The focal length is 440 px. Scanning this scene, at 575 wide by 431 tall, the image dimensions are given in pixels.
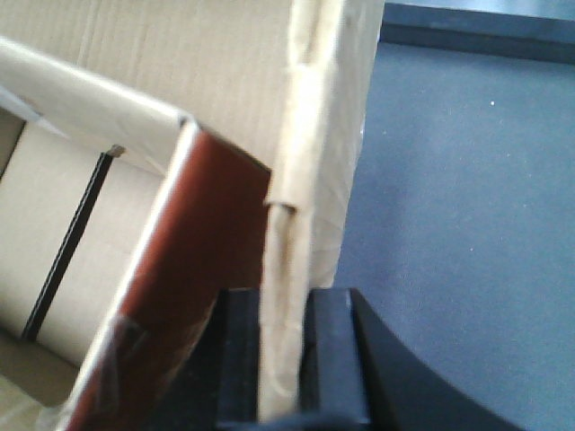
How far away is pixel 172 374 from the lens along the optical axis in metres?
0.147

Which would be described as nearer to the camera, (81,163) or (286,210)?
(286,210)

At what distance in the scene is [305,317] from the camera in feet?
0.302

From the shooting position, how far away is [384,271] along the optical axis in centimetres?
56.9

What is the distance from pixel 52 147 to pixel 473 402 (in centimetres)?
31.3

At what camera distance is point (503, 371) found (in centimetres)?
47.8

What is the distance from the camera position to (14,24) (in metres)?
0.305

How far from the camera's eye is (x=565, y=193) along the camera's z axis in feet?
2.006

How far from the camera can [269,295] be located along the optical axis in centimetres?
8.9

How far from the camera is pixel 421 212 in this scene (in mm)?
618

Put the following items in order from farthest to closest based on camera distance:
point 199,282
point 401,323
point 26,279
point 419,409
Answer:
point 401,323 > point 26,279 > point 199,282 > point 419,409

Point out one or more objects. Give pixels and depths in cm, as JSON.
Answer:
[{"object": "box", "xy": [180, 72], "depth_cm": 28.3}]

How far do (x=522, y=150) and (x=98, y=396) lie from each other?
692 mm

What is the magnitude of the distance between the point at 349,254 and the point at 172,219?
489 mm

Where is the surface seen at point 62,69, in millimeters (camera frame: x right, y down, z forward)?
(-77, -46, 153)

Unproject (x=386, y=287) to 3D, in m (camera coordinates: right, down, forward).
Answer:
(0.124, 0.107, 0.554)

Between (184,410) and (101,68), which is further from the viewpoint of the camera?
(101,68)
